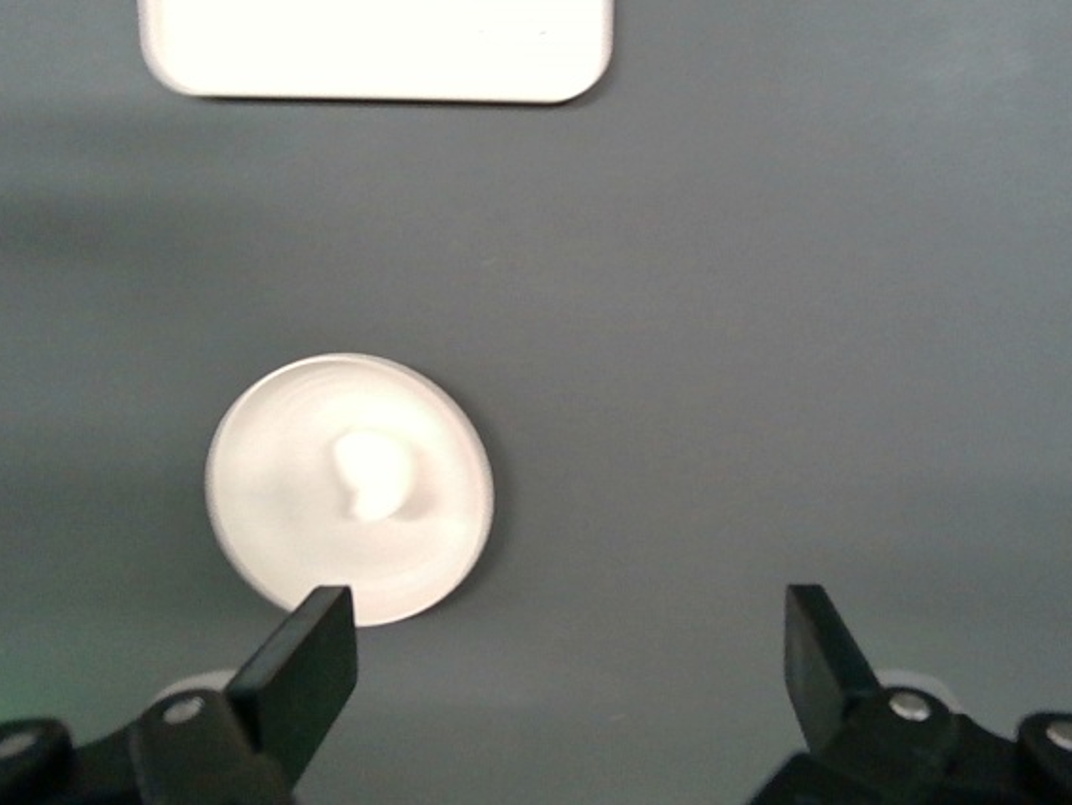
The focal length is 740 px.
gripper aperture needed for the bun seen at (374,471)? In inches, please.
2.3 inches.
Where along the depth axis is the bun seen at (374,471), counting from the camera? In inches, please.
20.8 inches.
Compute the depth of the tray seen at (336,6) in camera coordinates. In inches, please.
19.1 inches.
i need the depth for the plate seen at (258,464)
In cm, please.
53.0 centimetres.
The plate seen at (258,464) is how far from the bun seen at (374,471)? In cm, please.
8.5 centimetres.
